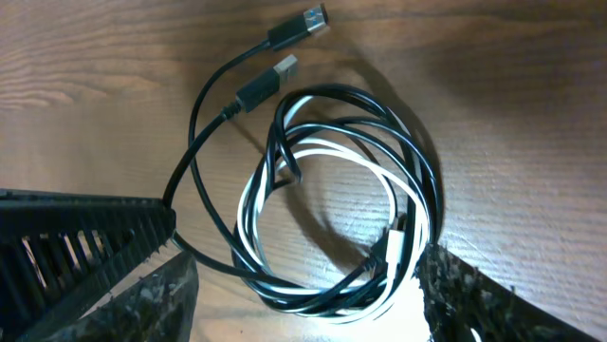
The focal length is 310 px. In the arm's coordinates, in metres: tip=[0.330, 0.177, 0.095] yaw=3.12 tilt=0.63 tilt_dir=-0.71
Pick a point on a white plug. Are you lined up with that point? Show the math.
White plug: pixel (394, 249)
Spot straight below the gripper: (385, 222)
Gap right in the picture ≈ 0.010 m
Gap up in the picture ≈ -0.010 m
Picture right, in the arm's axes = (cos(yaw), sin(yaw)) = (cos(3.12), sin(3.12)) = (-1.000, 0.022)
Picture up, in the arm's axes = (-sin(yaw), cos(yaw)) = (-0.022, -1.000)
Move = gap right × picture right + gap up × picture up = 0.010 × (-1.000, 0.022) + (-0.010) × (-0.022, -1.000) = (-0.010, 0.010) m
Target = tip + move = (0.330, 0.177) + (-0.010, 0.010) = (0.320, 0.187) m
Distance to move = √((-0.010)² + 0.010²) = 0.014 m
Lined up (within 0.02 m)? 0.014 < 0.02, so yes
